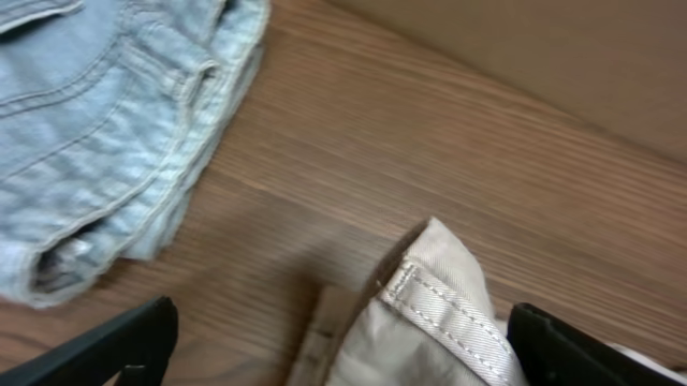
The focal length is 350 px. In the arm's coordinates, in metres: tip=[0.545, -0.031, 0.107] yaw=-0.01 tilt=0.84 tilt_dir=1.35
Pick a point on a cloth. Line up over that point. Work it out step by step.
Cloth: pixel (127, 71)
Going straight down, the gripper lands at: (296, 321)
Offset right in the picture ≈ -0.103 m
Offset up in the picture ≈ 0.125 m
Picture right, in the arm's axes = (cos(yaw), sin(yaw)) = (cos(-0.01), sin(-0.01)) = (1.000, -0.010)
Picture up, in the arm's axes = (-sin(yaw), cos(yaw)) = (0.010, 1.000)
Move = offset right × picture right + offset up × picture up = -0.103 × (1.000, -0.010) + 0.125 × (0.010, 1.000) = (-0.102, 0.126) m
Target = tip + move = (0.545, -0.031) + (-0.102, 0.126) = (0.443, 0.095) m
Distance to move = √((-0.102)² + 0.126²) = 0.162 m
Lined up already (within 0.02 m)? 0.162 ≥ 0.02, so no
